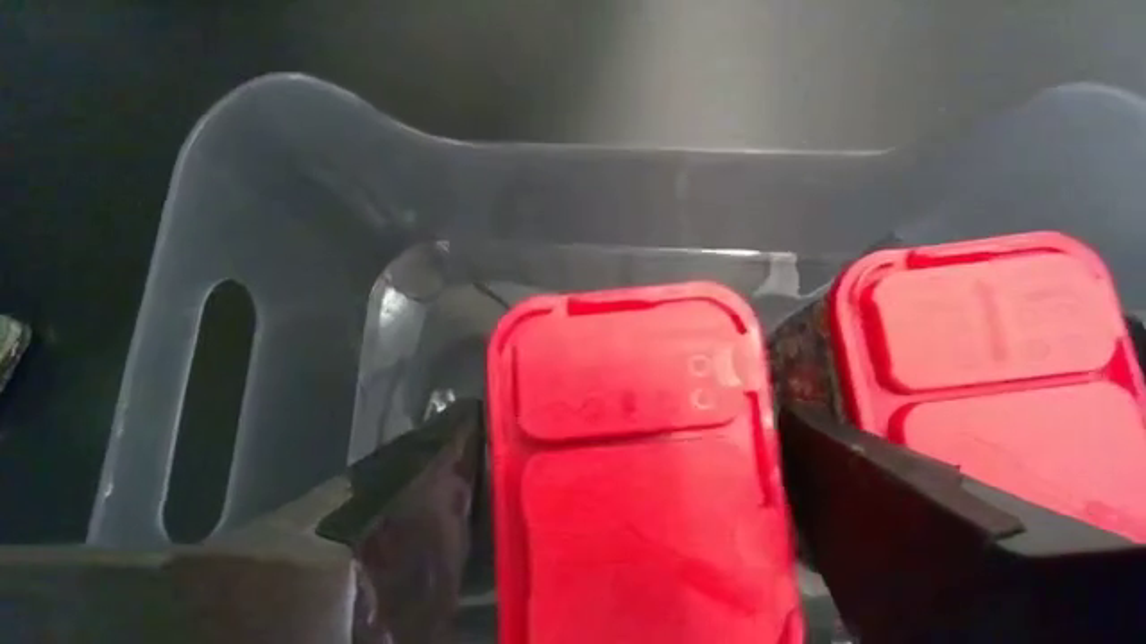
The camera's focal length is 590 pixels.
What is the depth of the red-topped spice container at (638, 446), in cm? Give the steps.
True span ≈ 4.5 cm
Edge pixels: (491, 474), (779, 461)
Apparent span = √((779 − 491)² + (474 − 461)²) = 288 px
Distance = focal length × true span / apparent span = 590 × 4.5 / 288 = 9.2 cm
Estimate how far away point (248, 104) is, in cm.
11.9
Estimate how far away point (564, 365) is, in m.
0.094
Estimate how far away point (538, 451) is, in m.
0.092
